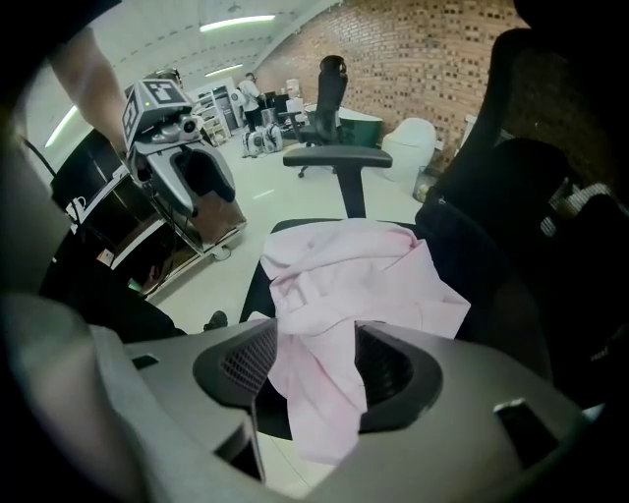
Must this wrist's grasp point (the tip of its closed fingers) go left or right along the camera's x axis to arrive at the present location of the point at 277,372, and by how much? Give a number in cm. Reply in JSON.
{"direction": "left", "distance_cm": 5.0}

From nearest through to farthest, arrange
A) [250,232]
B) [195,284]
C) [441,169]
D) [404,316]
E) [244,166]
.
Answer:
[404,316] < [195,284] < [250,232] < [441,169] < [244,166]

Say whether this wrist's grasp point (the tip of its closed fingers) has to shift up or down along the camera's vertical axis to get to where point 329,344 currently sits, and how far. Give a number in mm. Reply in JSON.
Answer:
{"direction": "down", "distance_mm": 58}

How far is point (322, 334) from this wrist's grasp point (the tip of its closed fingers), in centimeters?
7.0

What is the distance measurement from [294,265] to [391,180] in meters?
1.529

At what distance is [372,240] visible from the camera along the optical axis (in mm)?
203

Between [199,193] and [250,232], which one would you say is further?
[250,232]

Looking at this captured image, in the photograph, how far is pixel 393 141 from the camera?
1.067m

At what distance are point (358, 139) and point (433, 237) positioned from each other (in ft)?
6.076

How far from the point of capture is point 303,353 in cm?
17.3

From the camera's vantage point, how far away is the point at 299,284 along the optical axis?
0.202 m

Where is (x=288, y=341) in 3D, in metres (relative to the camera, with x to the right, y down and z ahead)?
(-0.042, 0.147, 0.206)

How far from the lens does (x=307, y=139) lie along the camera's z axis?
1.260 metres

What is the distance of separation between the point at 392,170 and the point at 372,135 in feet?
2.260

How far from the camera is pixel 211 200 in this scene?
0.620 m

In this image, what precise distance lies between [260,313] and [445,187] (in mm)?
413

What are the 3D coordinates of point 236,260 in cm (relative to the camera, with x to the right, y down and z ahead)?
(-51.1, 9.0, 88.8)

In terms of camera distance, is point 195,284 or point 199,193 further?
point 195,284

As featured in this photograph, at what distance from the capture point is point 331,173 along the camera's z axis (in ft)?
4.941

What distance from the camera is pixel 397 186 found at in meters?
1.261

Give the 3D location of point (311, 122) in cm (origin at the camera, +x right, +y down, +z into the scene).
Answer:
(-6.1, -178.2, 174.0)

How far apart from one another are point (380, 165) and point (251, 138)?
2751 mm

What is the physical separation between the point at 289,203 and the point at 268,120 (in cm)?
406.7

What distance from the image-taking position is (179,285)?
77.6 centimetres

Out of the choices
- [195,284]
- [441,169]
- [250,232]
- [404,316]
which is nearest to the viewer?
[404,316]

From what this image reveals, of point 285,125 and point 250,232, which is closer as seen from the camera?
point 250,232

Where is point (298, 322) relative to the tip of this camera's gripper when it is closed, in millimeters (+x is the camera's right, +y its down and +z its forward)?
(-14, 40, 62)
